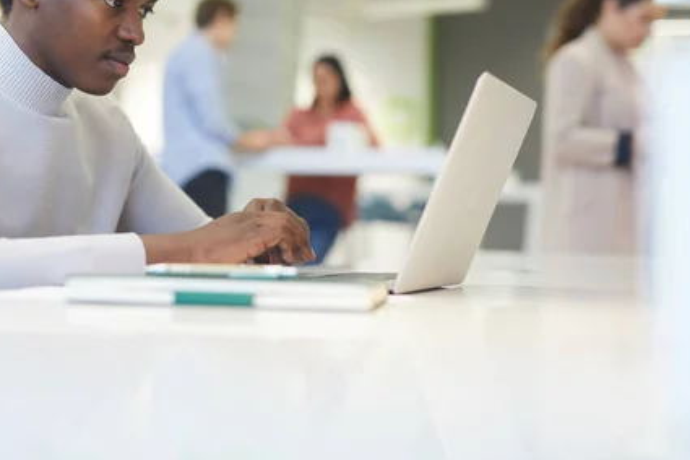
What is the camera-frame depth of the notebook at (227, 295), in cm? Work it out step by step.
Opposite edges: (66, 289), (387, 297)
Actual size across the view ≈ 22.6 cm
Apparent size = sqrt((387 - 66)^2 + (297 - 289)^2) = 321 px
Focal length ≈ 1170 px
Distance = focal length * actual size / apparent size = 1170 * 22.6 / 321 = 82.4 cm
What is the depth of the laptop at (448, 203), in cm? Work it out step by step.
Opposite edges: (511, 86), (331, 280)
Actual size across the view ≈ 24.1 cm
Apparent size = sqrt((511 - 331)^2 + (280 - 86)^2) = 265 px
Distance = focal length * actual size / apparent size = 1170 * 24.1 / 265 = 106.4 cm
